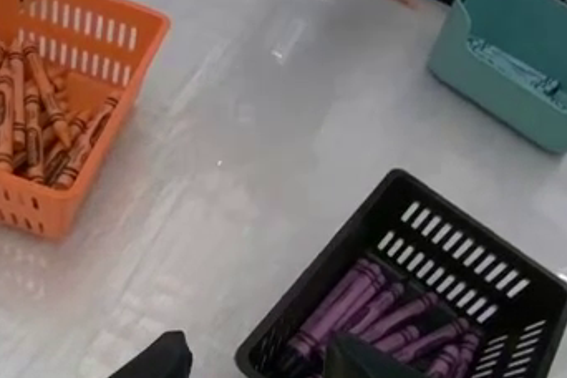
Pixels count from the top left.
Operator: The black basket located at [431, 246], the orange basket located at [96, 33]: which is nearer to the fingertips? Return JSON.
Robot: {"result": "black basket"}
